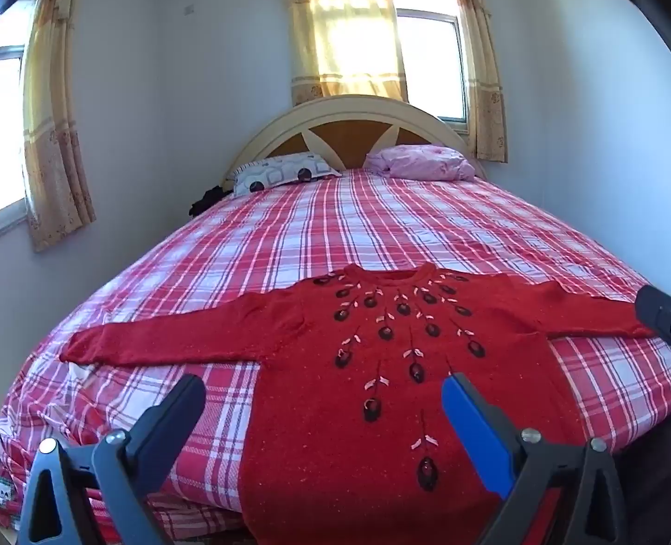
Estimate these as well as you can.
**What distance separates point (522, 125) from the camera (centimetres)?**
164.1

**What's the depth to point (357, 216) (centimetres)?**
87.0

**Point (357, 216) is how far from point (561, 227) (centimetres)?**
73.4

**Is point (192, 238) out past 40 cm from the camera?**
yes

